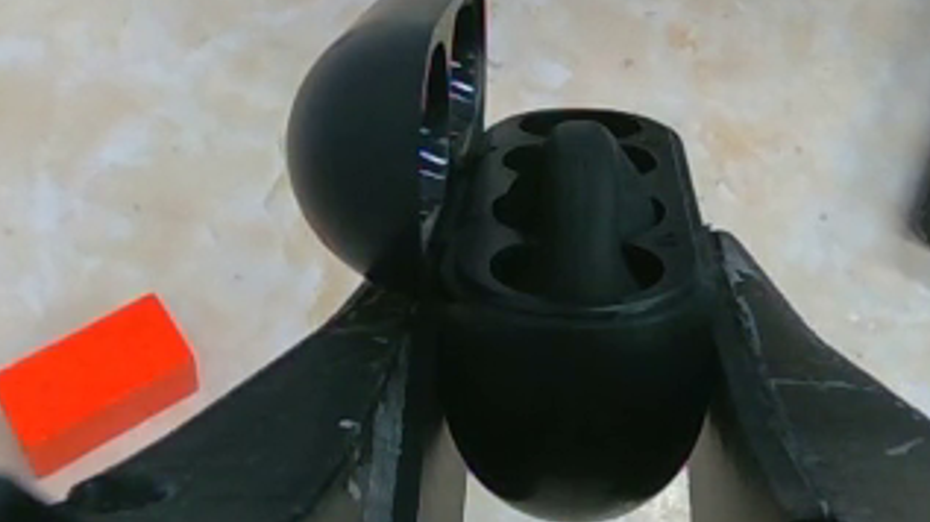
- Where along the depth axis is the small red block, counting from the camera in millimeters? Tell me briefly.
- 349 millimetres, roughly.
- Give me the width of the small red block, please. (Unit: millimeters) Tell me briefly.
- 30 millimetres or so.
